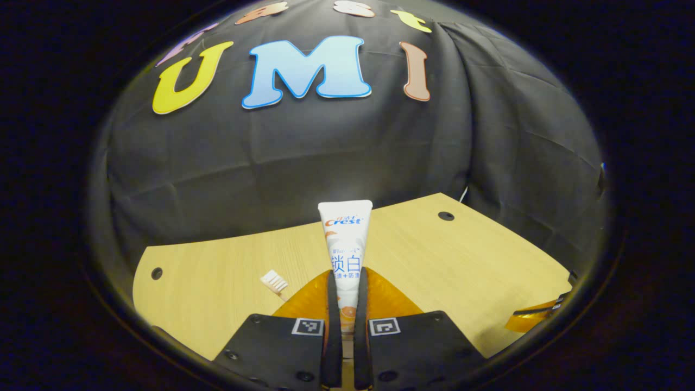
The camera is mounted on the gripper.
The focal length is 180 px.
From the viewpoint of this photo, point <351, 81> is 15.7 inches away.
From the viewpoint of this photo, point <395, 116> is 19.3 inches away.
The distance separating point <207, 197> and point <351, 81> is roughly 22.2 inches.
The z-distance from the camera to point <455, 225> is 17.5 inches.
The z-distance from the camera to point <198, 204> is 14.7 inches.
